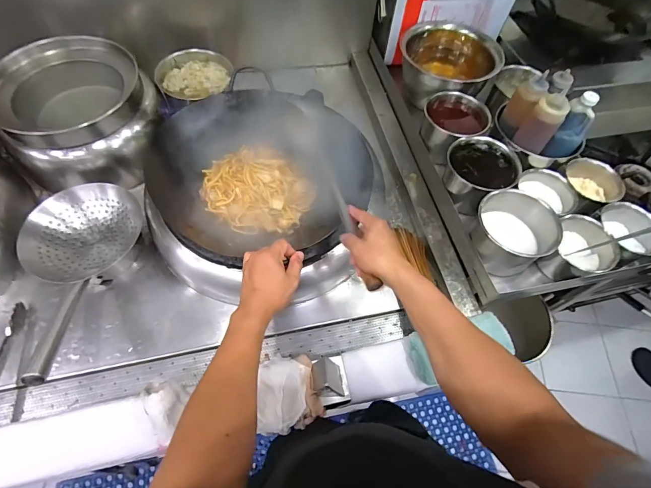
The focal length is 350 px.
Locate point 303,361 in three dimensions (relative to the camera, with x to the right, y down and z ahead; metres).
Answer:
(-0.041, 0.220, 0.661)

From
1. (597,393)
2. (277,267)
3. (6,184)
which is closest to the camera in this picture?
(277,267)

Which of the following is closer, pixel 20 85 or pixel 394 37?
pixel 20 85

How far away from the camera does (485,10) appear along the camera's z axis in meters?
1.004

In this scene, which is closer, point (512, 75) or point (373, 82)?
point (512, 75)

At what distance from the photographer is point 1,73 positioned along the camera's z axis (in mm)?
763

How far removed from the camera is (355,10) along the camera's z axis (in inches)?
41.83

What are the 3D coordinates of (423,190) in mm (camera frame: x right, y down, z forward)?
(252, -136, 902)

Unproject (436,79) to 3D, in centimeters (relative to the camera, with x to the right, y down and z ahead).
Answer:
(29.6, -43.8, 93.2)

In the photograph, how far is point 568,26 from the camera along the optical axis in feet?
3.273

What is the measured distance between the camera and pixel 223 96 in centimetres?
81.5

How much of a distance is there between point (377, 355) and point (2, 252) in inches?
31.81

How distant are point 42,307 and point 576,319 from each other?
220.6 centimetres

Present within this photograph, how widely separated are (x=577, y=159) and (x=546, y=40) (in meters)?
0.459

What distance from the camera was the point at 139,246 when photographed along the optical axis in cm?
80.3

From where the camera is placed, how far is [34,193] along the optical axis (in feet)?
2.835

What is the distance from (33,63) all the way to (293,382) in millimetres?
911

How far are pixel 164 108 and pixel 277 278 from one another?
2.232ft

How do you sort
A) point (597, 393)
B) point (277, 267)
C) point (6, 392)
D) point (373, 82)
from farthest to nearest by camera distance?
point (597, 393)
point (373, 82)
point (6, 392)
point (277, 267)

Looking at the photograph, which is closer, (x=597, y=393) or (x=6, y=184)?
(x=6, y=184)

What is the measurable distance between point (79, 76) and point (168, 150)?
35.4 centimetres

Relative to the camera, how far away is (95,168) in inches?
33.53

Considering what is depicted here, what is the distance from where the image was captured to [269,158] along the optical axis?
2.750ft
